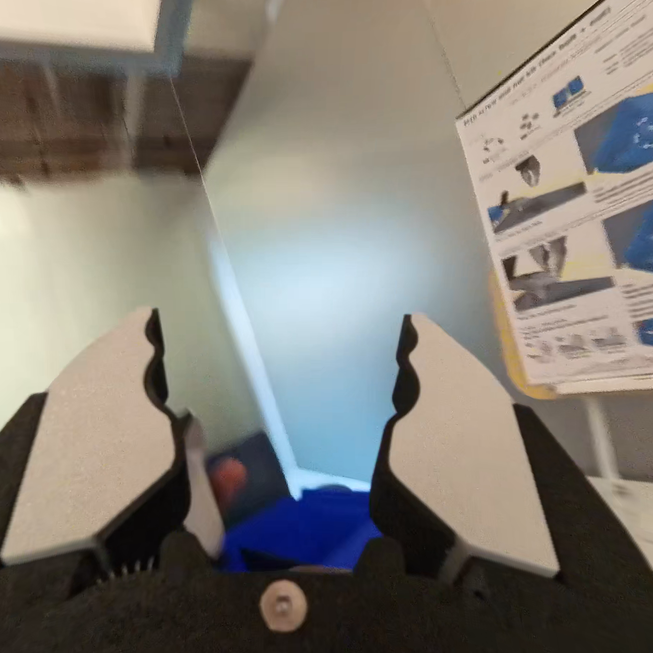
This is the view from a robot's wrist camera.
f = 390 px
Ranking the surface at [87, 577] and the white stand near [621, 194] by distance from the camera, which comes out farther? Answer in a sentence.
The white stand near [621, 194], it's more distant.
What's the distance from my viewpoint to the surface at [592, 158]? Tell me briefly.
About 524 mm from the camera.
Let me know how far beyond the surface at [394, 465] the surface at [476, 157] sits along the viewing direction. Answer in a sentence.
The surface at [476, 157] is farther by 575 mm.
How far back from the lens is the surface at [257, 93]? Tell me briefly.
Roughly 1121 mm from the viewpoint.
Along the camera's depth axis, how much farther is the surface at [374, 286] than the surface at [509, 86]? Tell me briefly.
Around 325 mm, I think.
